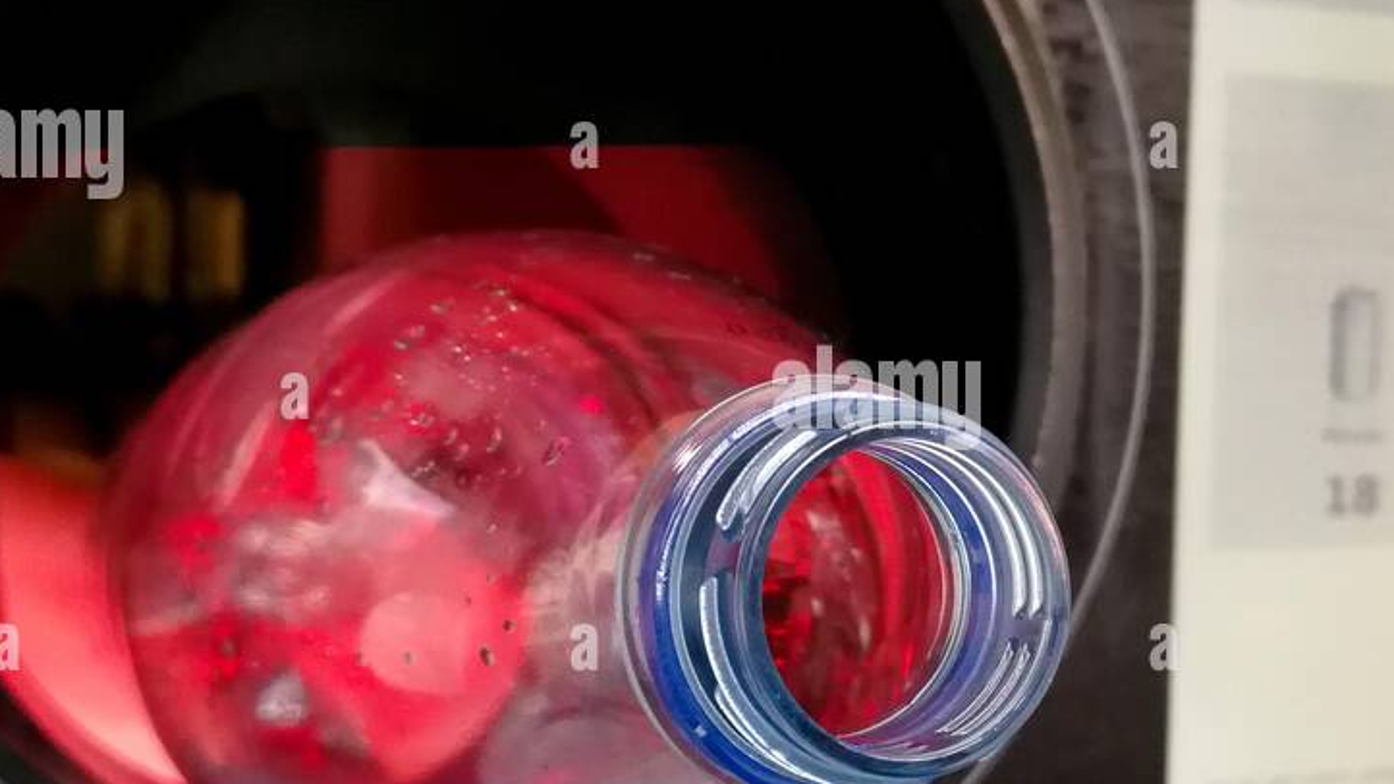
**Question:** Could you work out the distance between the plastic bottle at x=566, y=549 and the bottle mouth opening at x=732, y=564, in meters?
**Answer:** 0.032 m

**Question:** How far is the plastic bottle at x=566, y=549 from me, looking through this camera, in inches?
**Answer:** 8.2 in

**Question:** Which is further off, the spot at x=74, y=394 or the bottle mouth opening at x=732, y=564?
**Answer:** the spot at x=74, y=394

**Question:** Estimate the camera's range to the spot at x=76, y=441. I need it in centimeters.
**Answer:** 25.7 cm

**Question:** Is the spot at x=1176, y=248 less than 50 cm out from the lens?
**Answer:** yes

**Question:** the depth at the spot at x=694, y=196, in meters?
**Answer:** 0.268 m

